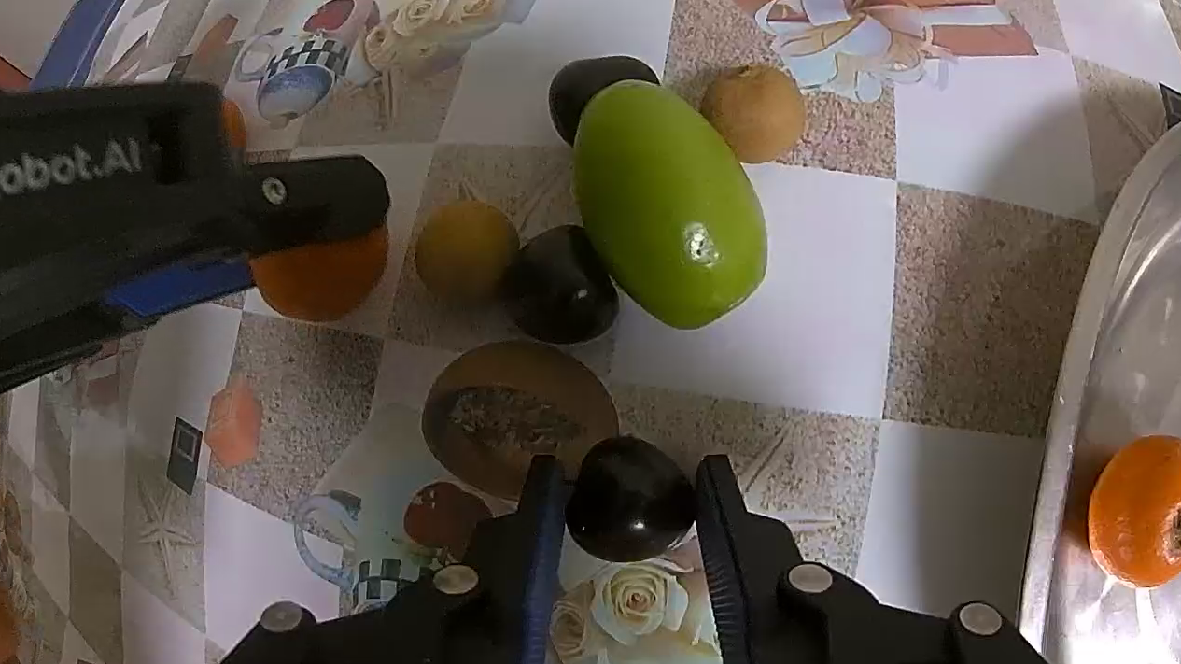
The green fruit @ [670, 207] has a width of 3 centimeters.
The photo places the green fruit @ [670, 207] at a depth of 11 centimeters.
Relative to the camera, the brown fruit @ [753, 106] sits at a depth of 13 centimeters.
